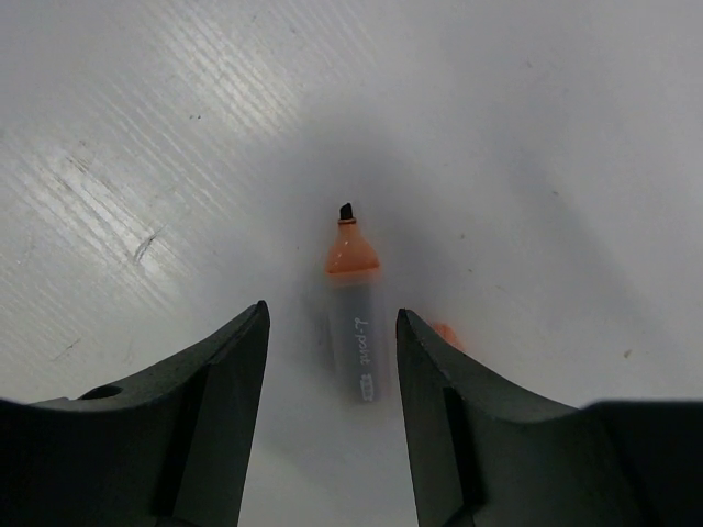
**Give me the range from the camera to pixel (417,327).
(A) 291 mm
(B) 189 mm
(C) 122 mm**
C

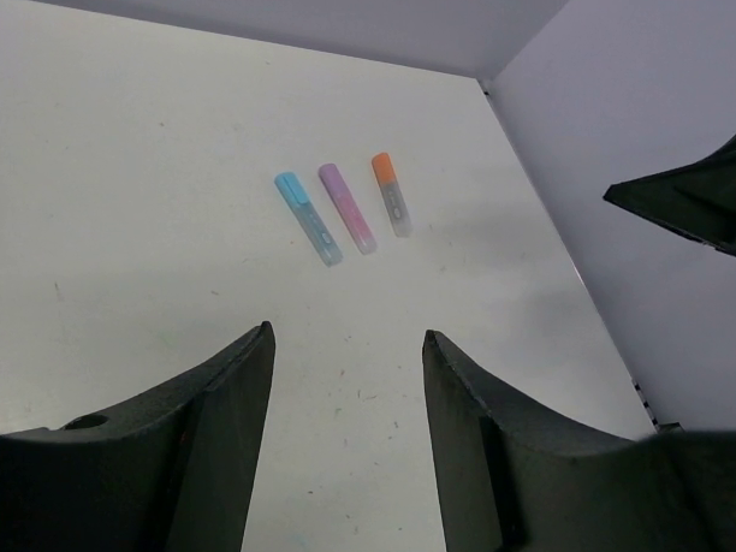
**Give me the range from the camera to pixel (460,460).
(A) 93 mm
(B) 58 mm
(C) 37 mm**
A

